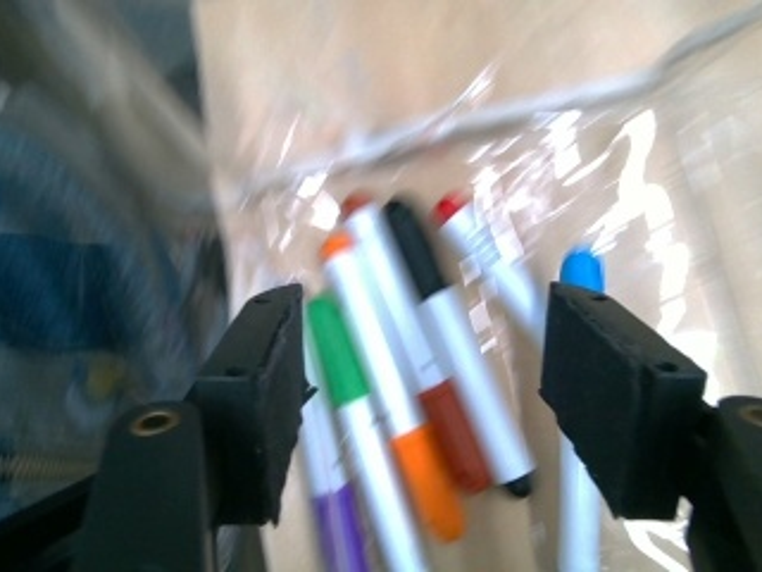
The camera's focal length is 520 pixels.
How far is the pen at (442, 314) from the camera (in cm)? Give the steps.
True size ≈ 13.2 cm
Endpoints: (390, 201), (525, 493)
Apparent size = √((525 - 390)² + (493 - 201)²) = 322 px
Distance = focal length × true size / apparent size = 520 × 13.2 / 322 = 21.3 cm
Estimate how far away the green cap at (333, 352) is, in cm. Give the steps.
True size ≈ 4.5 cm
Endpoints: (313, 298), (351, 398)
Apparent size = √((351 - 313)² + (398 - 298)²) = 107 px
Distance = focal length × true size / apparent size = 520 × 4.5 / 107 = 21.9 cm
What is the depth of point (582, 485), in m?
0.214
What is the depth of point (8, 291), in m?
0.210
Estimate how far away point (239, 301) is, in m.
0.235
